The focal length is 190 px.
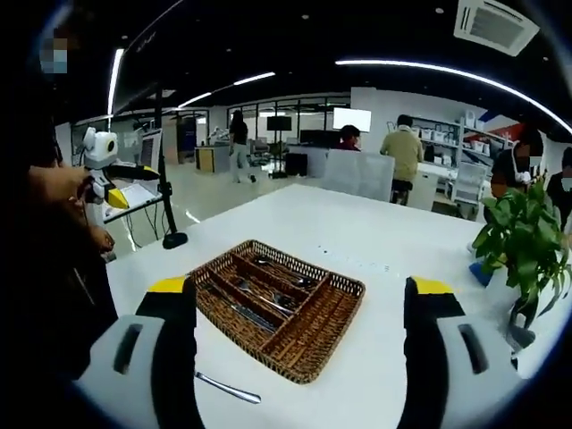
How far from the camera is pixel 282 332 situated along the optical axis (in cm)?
27.7

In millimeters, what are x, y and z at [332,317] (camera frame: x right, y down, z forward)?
(75, 248, 333)

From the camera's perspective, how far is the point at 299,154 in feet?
15.142

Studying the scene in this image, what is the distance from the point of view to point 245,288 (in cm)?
40.2

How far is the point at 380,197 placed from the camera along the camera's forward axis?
1.042m

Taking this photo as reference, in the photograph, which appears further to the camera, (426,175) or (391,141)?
(426,175)

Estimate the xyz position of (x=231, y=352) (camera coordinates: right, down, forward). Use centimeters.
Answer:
(-11.8, 28.3, 24.7)

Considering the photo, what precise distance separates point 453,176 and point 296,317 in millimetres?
2801

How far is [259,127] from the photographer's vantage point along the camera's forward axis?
19.797ft

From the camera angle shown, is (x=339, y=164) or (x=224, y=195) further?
(x=224, y=195)

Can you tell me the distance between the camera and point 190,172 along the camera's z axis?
5.086 meters

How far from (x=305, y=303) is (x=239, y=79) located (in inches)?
222.57

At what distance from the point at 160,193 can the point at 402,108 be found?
5.348 m

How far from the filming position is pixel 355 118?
2.762 m

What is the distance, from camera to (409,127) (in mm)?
1863

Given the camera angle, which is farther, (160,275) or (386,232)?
(386,232)

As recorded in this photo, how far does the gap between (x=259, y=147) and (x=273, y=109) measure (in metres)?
1.410

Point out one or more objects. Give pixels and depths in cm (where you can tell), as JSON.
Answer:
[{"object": "loose silver utensil", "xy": [228, 388]}, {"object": "tray", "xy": [313, 335], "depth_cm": 29.2}]
